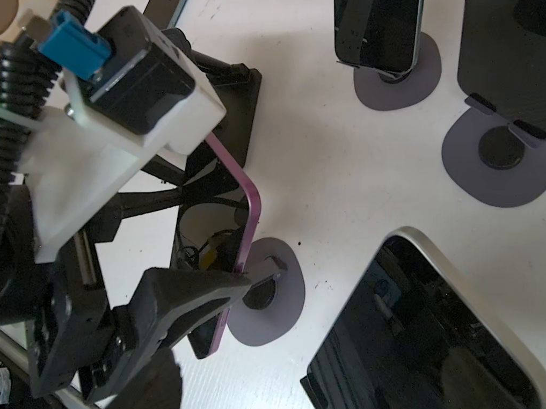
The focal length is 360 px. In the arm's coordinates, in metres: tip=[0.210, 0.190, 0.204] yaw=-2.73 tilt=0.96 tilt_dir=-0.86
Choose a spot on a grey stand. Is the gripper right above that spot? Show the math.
Grey stand: pixel (504, 188)
Where the gripper would land: (377, 360)
Gap right in the image ≈ 0.078 m
Gap up in the image ≈ 0.107 m
Image right, in the arm's axes = (cos(yaw), sin(yaw)) = (cos(-2.73), sin(-2.73)) = (-0.916, -0.400)
Image up, in the arm's axes = (-sin(yaw), cos(yaw)) = (0.400, -0.916)
Move = gap right × image right + gap up × image up = 0.078 × (-0.916, -0.400) + 0.107 × (0.400, -0.916) = (-0.029, -0.129) m
Target = tip + move = (0.210, 0.190) + (-0.029, -0.129) = (0.181, 0.061) m
Length of the move = √((-0.029)² + (-0.129)²) = 0.132 m
Lined up (within 0.02 m)? 0.132 ≥ 0.02, so no
